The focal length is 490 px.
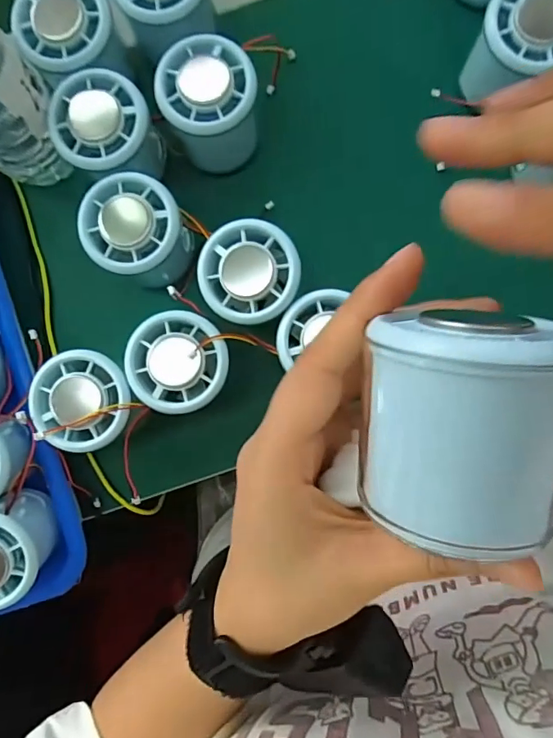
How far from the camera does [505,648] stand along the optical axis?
250mm

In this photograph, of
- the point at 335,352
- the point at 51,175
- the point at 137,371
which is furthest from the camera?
the point at 51,175

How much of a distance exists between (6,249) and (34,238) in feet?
0.064

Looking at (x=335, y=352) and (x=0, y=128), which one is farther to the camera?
(x=0, y=128)

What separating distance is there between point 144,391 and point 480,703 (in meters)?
0.225

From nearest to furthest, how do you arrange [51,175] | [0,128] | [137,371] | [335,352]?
1. [335,352]
2. [137,371]
3. [0,128]
4. [51,175]

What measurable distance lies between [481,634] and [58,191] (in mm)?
388

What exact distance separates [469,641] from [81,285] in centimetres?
33.0

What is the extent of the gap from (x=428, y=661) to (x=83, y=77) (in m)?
0.379

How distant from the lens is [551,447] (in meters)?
0.123

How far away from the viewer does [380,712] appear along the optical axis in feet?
0.759

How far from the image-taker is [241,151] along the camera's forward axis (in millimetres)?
326

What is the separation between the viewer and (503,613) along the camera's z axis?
273 millimetres

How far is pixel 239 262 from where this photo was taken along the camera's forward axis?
0.896 ft

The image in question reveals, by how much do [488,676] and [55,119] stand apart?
377 millimetres

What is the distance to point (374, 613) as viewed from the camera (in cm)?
21.6

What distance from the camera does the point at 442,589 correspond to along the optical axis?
0.313 m

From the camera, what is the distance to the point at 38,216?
341 millimetres

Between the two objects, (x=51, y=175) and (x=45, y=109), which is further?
(x=51, y=175)

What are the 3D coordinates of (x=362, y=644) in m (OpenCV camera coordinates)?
(0.036, 0.116, 0.206)

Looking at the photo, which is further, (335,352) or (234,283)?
(234,283)

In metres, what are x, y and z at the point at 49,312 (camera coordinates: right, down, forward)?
(-0.156, -0.039, 0.335)

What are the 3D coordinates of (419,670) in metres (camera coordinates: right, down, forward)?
(0.077, 0.163, 0.265)
